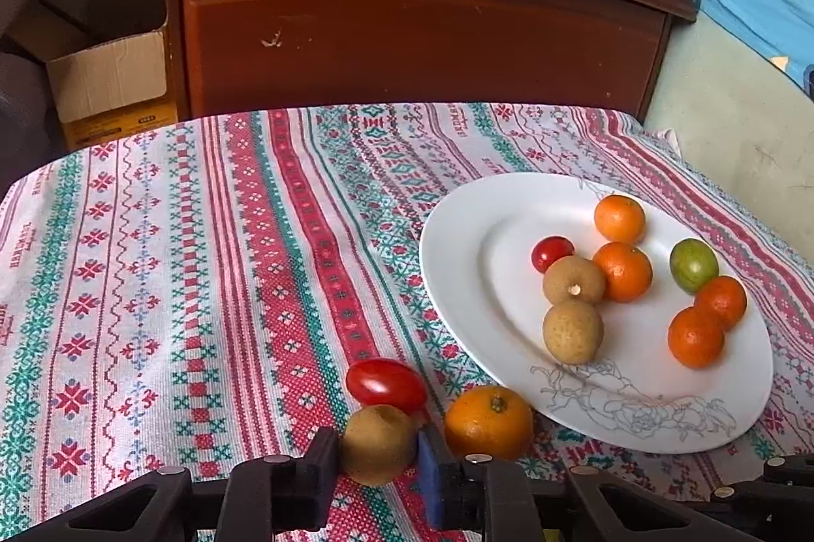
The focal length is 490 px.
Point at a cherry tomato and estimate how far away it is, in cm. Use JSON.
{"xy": [372, 381], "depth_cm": 17.5}
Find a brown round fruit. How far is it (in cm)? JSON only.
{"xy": [571, 278], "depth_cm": 21.0}
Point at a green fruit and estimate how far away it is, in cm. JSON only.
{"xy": [694, 263], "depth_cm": 23.0}
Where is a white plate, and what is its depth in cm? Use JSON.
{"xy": [636, 399], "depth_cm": 18.7}
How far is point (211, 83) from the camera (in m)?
0.309
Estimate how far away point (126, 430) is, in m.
0.161
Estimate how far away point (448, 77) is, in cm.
35.6
